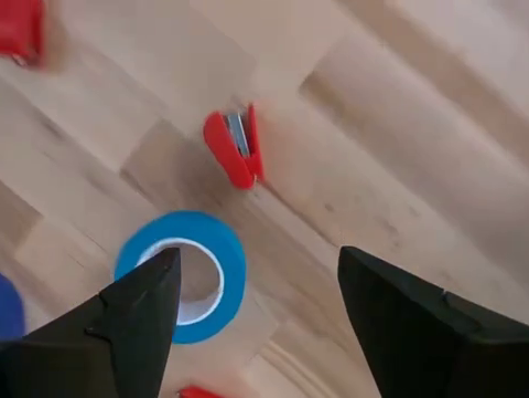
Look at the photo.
Follow the gripper's pointing line: does it get within 0.01 metres of the light-blue roll at (220, 249)?
No
In the gripper's frame, where vertically is the small red stapler at (235, 146) compared with the gripper's line of pointing?
Up 0.020 metres
lateral offset of the small red stapler at (235, 146) from the gripper fingers?
Left 0.009 metres
Does the TCP fall short of the small red stapler at (235, 146) after 0.045 metres along its heading?
Yes
